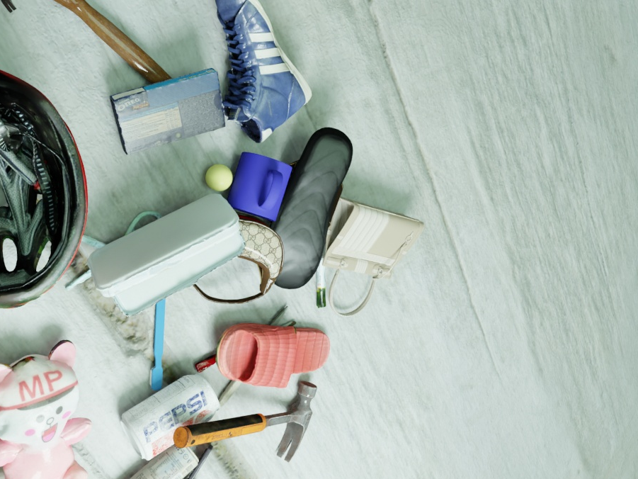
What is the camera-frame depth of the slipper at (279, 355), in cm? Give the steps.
Edges: (216, 352), (326, 360)
Actual size across the line of sight ~ 17.9 cm
Size in the image = sqrt((326 - 216)**2 + (360 - 352)**2) = 110 px
Focal length ~ 650 px
Depth = focal length * actual size / size in the image = 650 * 17.9 / 110 = 105.8 cm
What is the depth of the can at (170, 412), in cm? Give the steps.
Edges: (131, 439), (211, 387)
Actual size across the line of sight ~ 14.4 cm
Size in the image = sqrt((211 - 131)**2 + (439 - 387)**2) = 95 px
Depth = focal length * actual size / size in the image = 650 * 14.4 / 95 = 98.5 cm
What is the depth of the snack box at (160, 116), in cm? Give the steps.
Edges: (116, 124), (221, 95)
Actual size across the line of sight ~ 14.8 cm
Size in the image = sqrt((221 - 116)**2 + (124 - 95)**2) = 109 px
Depth = focal length * actual size / size in the image = 650 * 14.8 / 109 = 88.3 cm
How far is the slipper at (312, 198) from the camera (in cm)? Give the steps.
Edges: (332, 127), (283, 287)
Actual size across the line of sight ~ 26.6 cm
Size in the image = sqrt((332 - 283)**2 + (287 - 127)**2) = 167 px
Depth = focal length * actual size / size in the image = 650 * 26.6 / 167 = 103.5 cm
